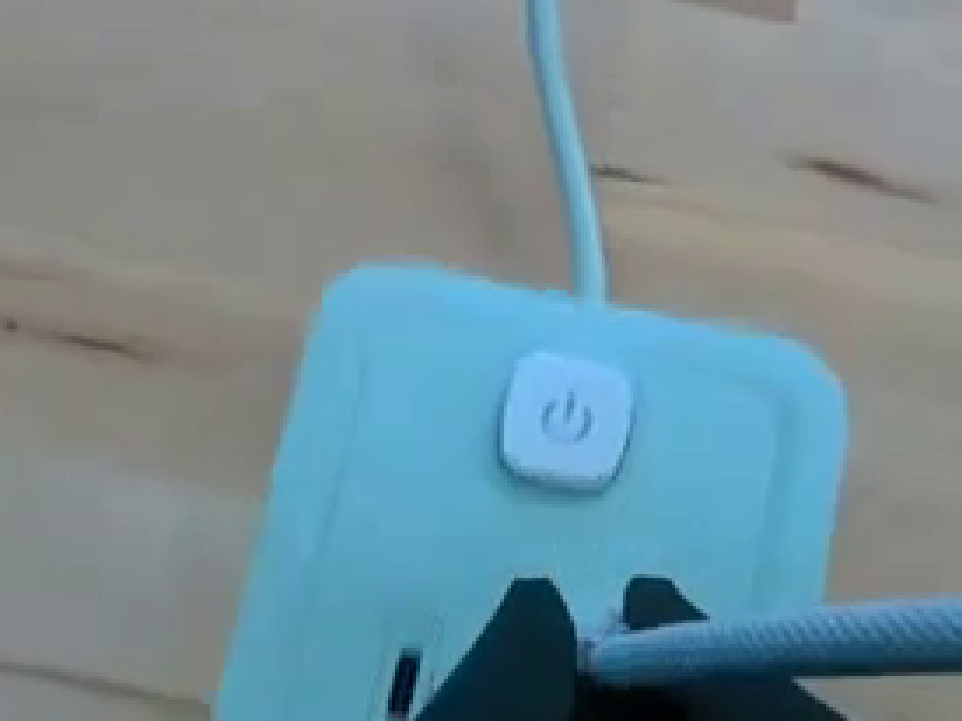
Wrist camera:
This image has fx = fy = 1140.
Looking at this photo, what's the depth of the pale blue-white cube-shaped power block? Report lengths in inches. about 5.2 inches
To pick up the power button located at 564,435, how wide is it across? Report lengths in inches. about 0.6 inches
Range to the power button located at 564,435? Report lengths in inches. about 5.3 inches
